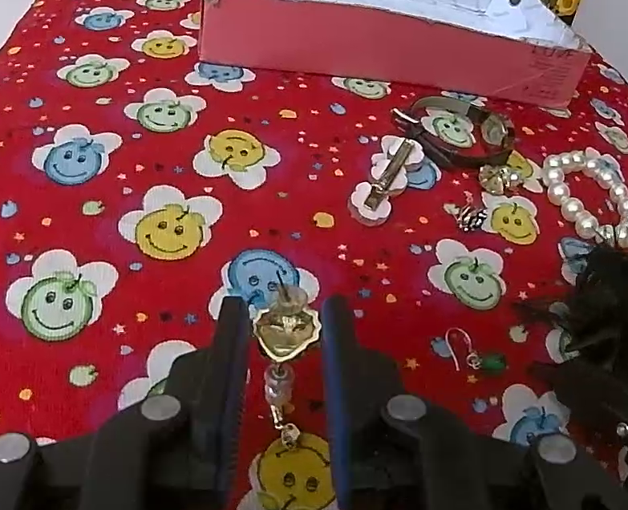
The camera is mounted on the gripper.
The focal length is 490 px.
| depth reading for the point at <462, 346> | 18 cm |
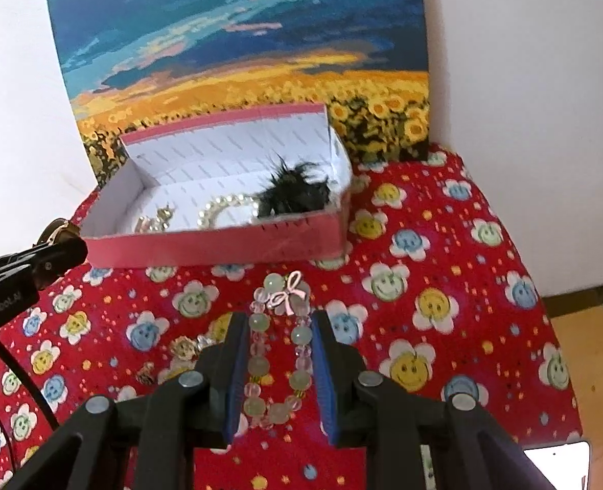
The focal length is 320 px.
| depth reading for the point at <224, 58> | 31 cm |
